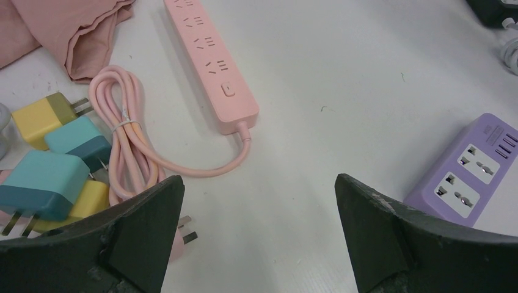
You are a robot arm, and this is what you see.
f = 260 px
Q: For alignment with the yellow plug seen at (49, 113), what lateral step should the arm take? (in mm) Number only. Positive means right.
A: -196
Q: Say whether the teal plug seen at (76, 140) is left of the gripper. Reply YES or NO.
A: YES.
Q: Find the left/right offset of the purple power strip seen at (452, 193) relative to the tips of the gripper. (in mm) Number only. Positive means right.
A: +175
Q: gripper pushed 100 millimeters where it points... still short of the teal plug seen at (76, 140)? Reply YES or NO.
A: NO.
